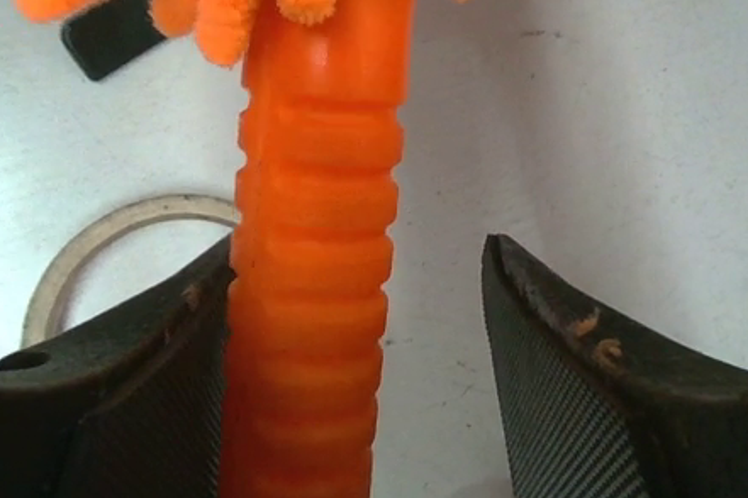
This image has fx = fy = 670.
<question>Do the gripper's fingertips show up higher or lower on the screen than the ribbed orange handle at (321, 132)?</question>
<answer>The gripper's fingertips are lower in the photo.</answer>
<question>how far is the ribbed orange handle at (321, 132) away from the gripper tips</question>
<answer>I estimate 5.6cm.</answer>
